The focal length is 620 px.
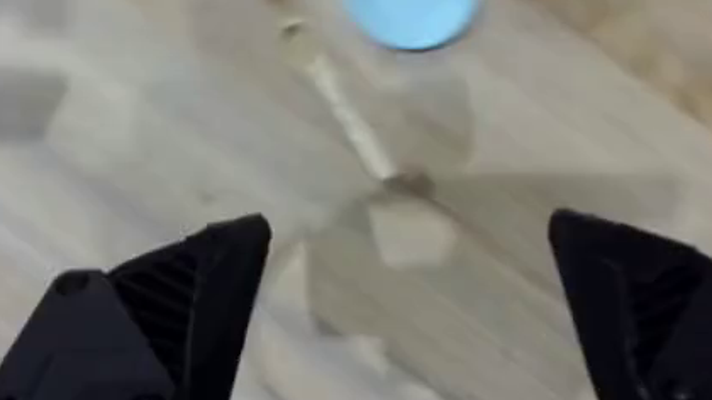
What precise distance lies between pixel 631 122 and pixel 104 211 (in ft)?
1.058

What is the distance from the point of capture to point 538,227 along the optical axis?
14.48 inches

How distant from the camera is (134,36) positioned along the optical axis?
382 mm

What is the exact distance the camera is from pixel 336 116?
374mm

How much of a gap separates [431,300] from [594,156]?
0.430ft

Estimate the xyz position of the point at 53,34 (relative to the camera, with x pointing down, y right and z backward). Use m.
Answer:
(-0.100, -0.182, -0.386)

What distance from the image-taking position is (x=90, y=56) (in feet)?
1.263

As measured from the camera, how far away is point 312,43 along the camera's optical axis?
0.374 meters

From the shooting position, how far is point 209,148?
381 mm

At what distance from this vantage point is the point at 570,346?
1.211ft

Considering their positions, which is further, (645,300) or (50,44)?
(50,44)

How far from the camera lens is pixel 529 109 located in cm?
36.5

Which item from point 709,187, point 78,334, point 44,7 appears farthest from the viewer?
point 44,7

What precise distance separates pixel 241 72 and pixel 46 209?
14.4 cm

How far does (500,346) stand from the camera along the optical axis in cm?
37.3

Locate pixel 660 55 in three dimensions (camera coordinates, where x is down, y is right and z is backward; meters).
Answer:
(-0.087, 0.183, -0.358)

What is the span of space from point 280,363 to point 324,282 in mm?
56

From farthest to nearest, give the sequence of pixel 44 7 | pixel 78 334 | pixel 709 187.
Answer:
pixel 44 7
pixel 709 187
pixel 78 334

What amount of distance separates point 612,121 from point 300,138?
18.8cm

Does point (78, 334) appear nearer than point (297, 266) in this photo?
Yes

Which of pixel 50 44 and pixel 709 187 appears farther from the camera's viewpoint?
pixel 50 44

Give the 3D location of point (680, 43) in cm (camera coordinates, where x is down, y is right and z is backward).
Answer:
(-9.4, 19.5, -35.7)

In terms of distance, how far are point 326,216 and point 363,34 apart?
112 millimetres
